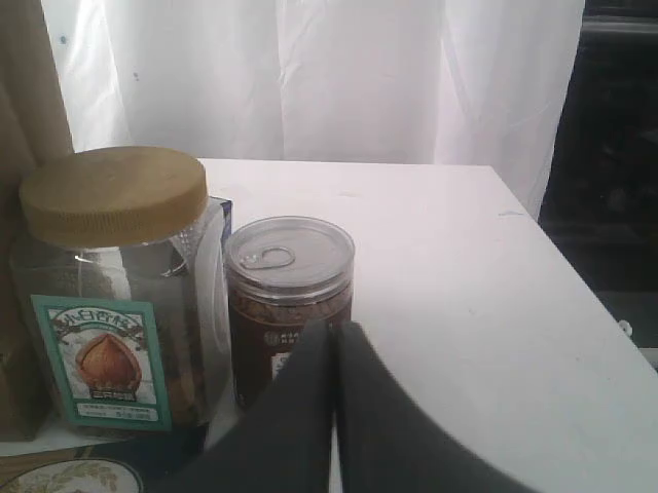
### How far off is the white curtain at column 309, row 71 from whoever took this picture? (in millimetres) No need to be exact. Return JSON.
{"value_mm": 781}

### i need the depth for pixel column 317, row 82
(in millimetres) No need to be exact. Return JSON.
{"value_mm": 789}

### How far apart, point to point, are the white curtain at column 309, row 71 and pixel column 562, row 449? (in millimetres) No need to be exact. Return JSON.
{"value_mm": 620}

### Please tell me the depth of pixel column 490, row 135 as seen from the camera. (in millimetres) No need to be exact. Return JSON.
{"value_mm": 814}

